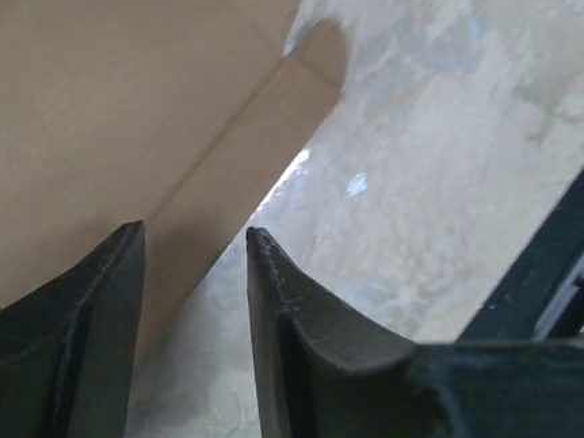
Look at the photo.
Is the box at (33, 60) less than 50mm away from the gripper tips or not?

no

